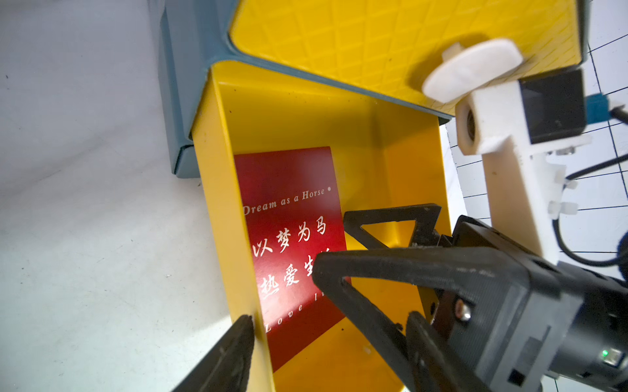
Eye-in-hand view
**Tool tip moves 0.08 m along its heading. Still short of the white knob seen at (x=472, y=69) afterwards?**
Nope.

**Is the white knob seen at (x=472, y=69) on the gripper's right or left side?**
right

